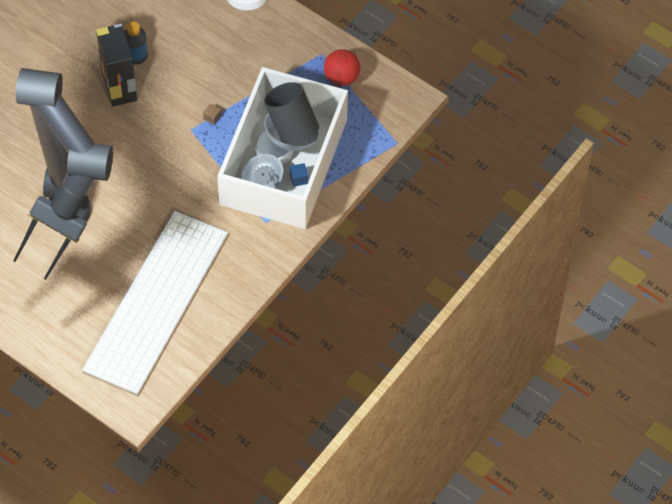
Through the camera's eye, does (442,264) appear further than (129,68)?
Yes

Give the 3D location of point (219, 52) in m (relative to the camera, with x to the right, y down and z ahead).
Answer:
(-0.267, -0.456, 5.421)

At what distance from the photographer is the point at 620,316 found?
604.8 centimetres

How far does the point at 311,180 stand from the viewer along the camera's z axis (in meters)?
5.11

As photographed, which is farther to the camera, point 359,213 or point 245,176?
point 359,213

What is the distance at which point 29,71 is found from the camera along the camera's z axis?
15.340ft

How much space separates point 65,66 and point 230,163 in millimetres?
505

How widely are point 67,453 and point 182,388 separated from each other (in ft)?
3.07

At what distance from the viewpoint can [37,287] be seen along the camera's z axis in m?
5.11

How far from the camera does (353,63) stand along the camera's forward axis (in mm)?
5325

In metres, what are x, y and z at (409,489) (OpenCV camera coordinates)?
(0.172, 0.553, 5.504)

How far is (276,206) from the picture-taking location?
5141 mm

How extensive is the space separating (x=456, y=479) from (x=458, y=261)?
616 mm

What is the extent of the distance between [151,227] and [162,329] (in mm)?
264

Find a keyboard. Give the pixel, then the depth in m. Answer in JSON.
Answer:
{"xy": [155, 303], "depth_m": 5.074}

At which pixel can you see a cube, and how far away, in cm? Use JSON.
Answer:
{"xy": [212, 114], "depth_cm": 529.9}

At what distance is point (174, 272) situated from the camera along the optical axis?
16.784ft

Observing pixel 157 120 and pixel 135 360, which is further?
pixel 157 120

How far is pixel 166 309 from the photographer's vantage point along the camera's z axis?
5067mm
